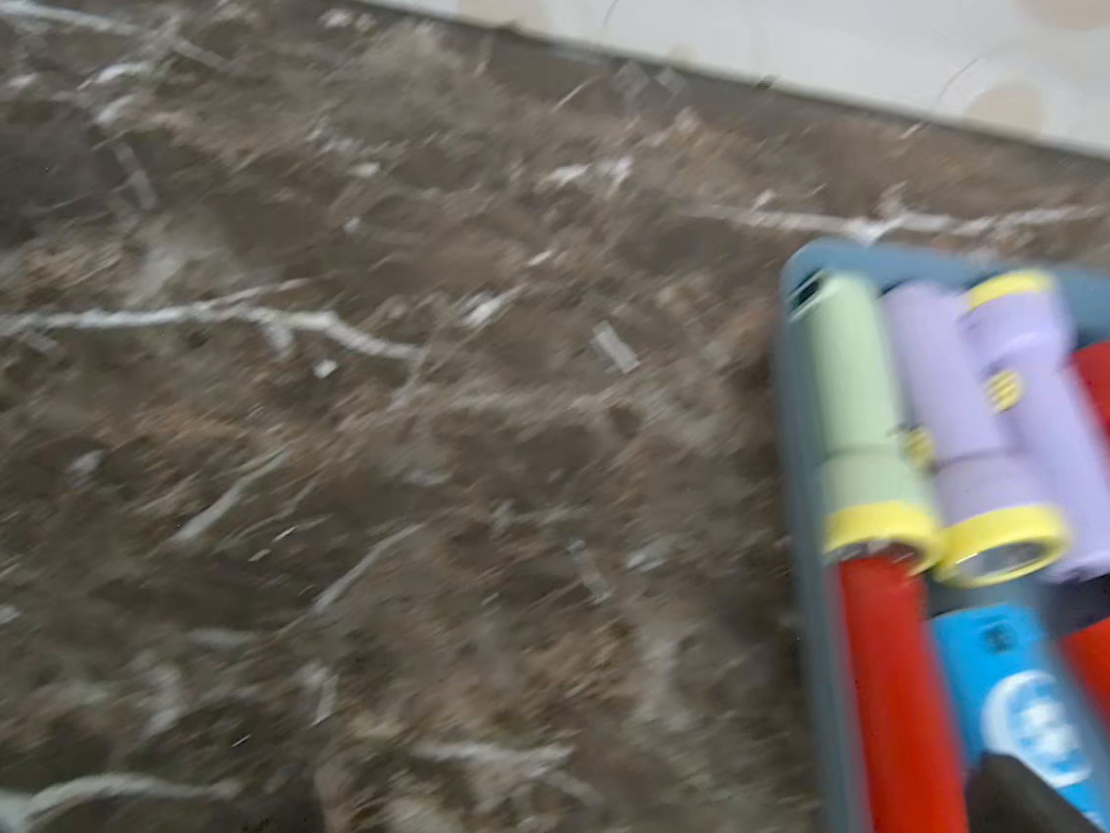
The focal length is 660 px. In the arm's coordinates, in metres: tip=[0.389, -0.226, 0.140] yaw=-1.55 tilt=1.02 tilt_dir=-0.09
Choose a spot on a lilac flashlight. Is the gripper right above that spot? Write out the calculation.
Lilac flashlight: pixel (1017, 322)
Spot straight below the gripper: (567, 826)
Offset right in the image ≈ 0.178 m
Offset up in the image ≈ 0.174 m
Image right, in the arm's axes = (cos(yaw), sin(yaw)) = (cos(-1.55), sin(-1.55)) = (0.021, -1.000)
Image up, in the arm's axes = (-sin(yaw), cos(yaw)) = (1.000, 0.021)
Move = offset right × image right + offset up × image up = 0.178 × (0.021, -1.000) + 0.174 × (1.000, 0.021) = (0.178, -0.174) m
New position = tip + move = (0.389, -0.226) + (0.178, -0.174) = (0.567, -0.400) m
Distance to move = √(0.178² + (-0.174)²) = 0.249 m
Lined up (within 0.02 m)? 0.249 ≥ 0.02, so no
